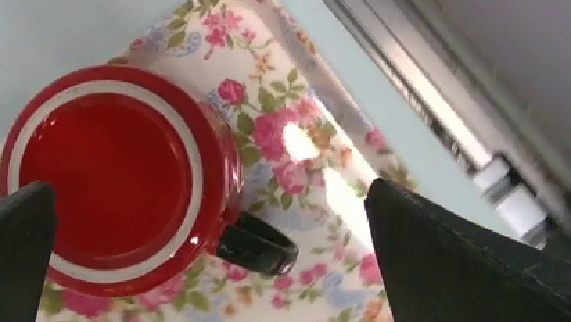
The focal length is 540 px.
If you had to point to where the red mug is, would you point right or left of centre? left
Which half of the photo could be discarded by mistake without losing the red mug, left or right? right
